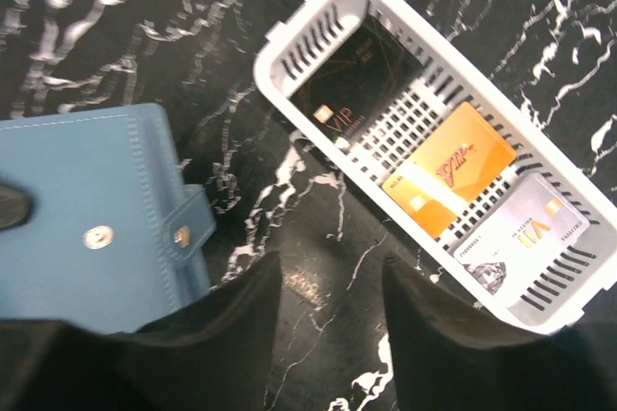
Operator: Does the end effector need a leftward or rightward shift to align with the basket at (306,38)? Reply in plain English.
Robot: Aligning the TCP with the basket at (306,38) requires a shift to the left.
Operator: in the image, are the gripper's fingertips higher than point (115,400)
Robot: Yes.
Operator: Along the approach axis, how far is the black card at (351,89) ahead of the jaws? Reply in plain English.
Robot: The axial distance from the jaws to the black card at (351,89) is 15.7 cm.
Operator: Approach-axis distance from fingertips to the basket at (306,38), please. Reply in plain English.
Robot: In the gripper's forward direction, the gap from the tips to the basket at (306,38) measures 18.0 cm.
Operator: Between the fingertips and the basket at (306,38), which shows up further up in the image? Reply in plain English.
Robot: In the image, the basket at (306,38) appears further up.
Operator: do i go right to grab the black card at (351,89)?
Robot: Yes.
